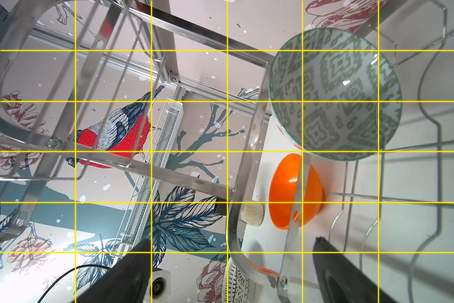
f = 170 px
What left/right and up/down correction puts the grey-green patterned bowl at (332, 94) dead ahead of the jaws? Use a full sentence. The sideways and vertical offset from the gripper's axis to the grey-green patterned bowl at (332, 94) is 0.11 metres right and 0.05 metres up.
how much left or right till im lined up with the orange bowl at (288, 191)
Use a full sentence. The left-right offset of the orange bowl at (288, 191) with respect to the end effector is 0.10 metres right.
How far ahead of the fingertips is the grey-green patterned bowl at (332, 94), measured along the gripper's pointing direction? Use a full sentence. Moving straight along its axis, the tool tip reaches the level of the grey-green patterned bowl at (332, 94) after 0.13 metres.
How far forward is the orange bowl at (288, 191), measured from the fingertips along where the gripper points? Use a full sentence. Measured along the approach axis, the fingertips are short of the orange bowl at (288, 191) by 0.18 metres.
